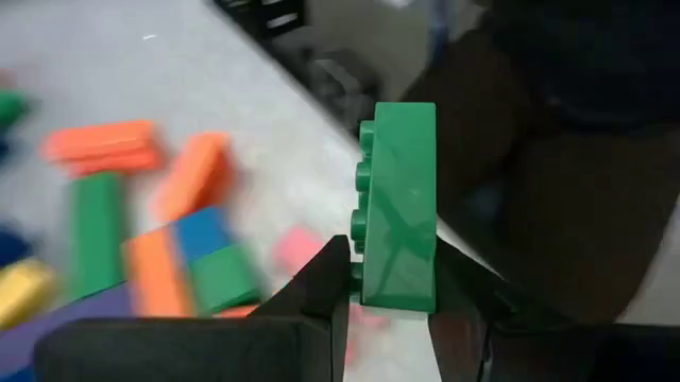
Q: Would the blue block at <202, 235> go between two walls 1 cm apart? (Y/N)
A: N
Q: Teleop here, how wide is the small green block at <223, 275> so I can set the jaws?
A: 3.1 cm
Q: How far is the small green block at <223, 275> from where the picture was taken?
A: 18.4 cm
Q: depth of the blue block at <202, 235>
A: 19.7 cm
